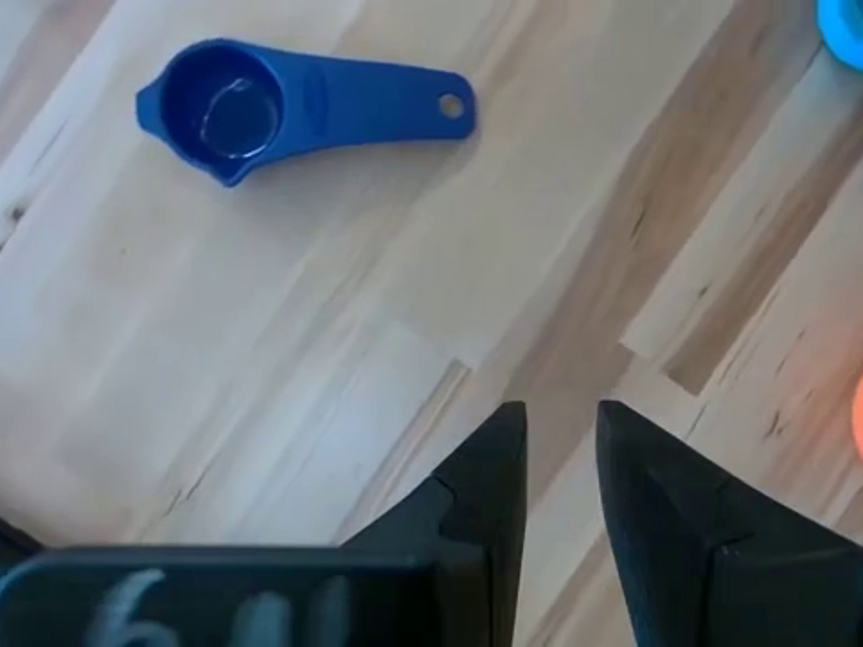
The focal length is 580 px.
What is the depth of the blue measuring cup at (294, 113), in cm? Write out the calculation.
Actual size ≈ 13.7 cm
Edges: (137, 113), (475, 113)
Apparent size = 475 - 137 = 338 px
Distance = focal length · actual size / apparent size = 580 · 13.7 / 338 = 23.5 cm
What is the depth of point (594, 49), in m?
0.260
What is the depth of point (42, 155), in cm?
25.4
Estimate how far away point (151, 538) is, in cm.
25.9
